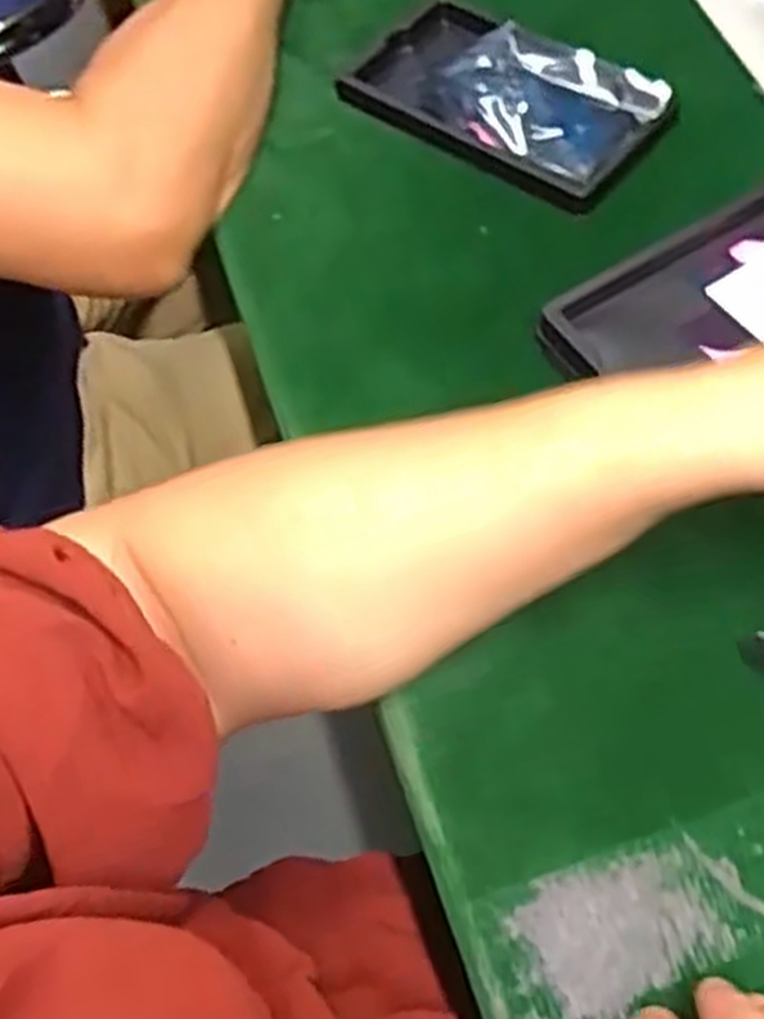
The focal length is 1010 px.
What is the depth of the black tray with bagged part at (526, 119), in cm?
52.6
